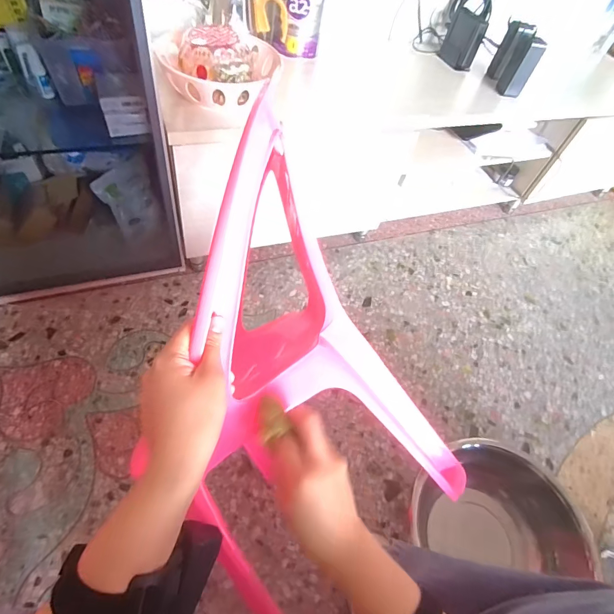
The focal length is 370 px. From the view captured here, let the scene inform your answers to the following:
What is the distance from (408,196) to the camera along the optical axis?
120.0 centimetres

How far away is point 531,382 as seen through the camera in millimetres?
981

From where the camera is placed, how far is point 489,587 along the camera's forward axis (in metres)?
0.515

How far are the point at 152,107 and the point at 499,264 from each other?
1.076 metres

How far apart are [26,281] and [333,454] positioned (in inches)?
35.27

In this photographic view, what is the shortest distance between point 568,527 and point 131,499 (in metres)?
0.789

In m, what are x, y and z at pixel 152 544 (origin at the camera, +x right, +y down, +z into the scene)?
(-0.105, 0.161, 0.254)

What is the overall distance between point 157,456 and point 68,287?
81.9 centimetres

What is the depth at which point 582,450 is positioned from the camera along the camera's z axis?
88.4 cm

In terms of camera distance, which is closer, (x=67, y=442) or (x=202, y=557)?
(x=202, y=557)

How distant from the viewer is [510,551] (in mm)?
731

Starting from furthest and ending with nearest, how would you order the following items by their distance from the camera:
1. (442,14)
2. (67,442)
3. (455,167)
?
(455,167), (442,14), (67,442)

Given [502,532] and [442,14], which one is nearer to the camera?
[502,532]

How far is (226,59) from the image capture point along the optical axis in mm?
694

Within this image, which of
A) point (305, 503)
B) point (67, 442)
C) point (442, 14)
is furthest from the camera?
point (442, 14)

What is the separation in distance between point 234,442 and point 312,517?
10.3cm

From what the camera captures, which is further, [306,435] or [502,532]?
[502,532]

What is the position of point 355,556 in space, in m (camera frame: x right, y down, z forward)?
(0.043, 0.218, 0.326)

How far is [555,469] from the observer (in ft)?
2.793

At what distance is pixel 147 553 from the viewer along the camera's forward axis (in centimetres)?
25.1

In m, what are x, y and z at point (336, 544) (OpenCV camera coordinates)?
(0.026, 0.208, 0.327)

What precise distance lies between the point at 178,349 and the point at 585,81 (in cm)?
168.1

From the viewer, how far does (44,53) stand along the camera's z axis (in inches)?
26.11
